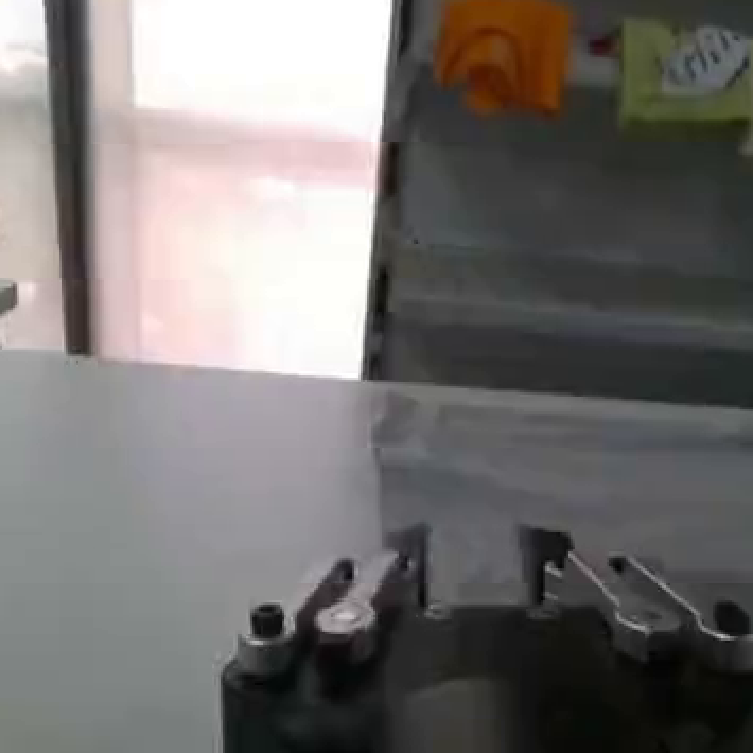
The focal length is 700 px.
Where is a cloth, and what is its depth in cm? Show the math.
Pixel: (505, 32)
Endpoints: (437, 49), (566, 60)
Span in the image = sqrt((566 - 437)^2 + (60 - 49)^2) = 129 px
Actual span: about 17.8 cm
Depth = focal length * actual span / span in the image = 700 * 17.8 / 129 = 96.6 cm
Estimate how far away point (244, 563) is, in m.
0.31
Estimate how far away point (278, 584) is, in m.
0.30
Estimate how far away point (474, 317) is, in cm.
107.6
